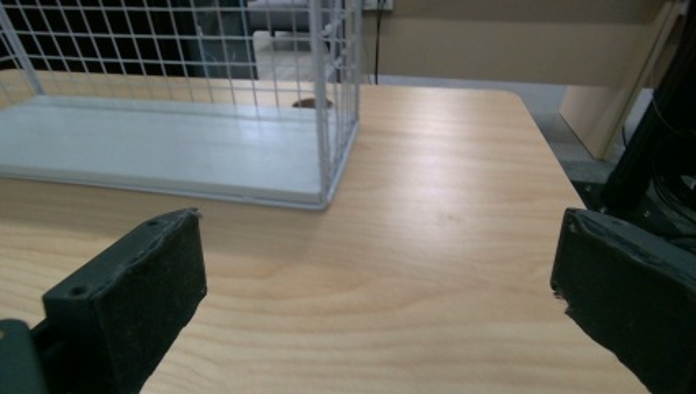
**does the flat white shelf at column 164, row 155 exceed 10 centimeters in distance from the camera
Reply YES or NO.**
YES

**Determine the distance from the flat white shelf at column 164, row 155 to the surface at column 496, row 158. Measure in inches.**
Roughly 11.1 inches.

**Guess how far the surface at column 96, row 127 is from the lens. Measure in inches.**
It's 13.7 inches away.

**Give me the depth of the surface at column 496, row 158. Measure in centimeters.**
It's roughly 30.7 centimeters from the lens.

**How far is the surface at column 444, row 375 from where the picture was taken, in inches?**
I'd estimate 6.3 inches.

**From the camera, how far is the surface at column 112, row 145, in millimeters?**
About 316 millimeters.

